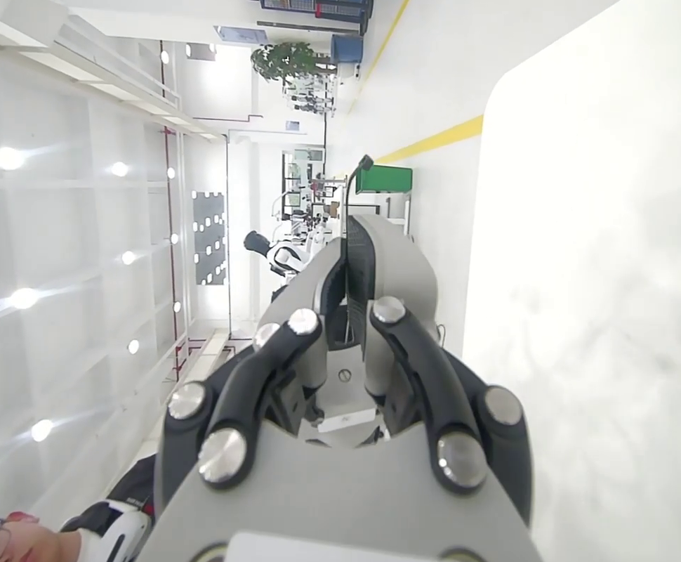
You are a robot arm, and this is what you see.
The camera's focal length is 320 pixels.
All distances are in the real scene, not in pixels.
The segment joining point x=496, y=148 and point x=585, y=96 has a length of 0.14 m.
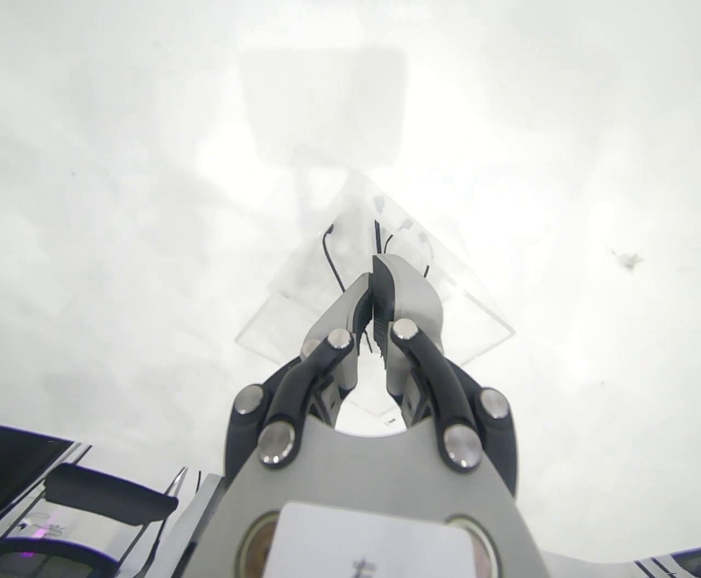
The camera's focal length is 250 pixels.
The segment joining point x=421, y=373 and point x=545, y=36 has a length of 0.13 m.
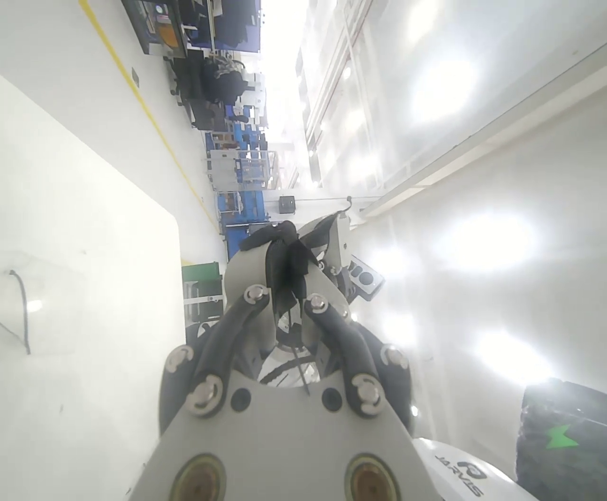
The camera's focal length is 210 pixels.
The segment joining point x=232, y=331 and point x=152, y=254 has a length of 0.59 m.
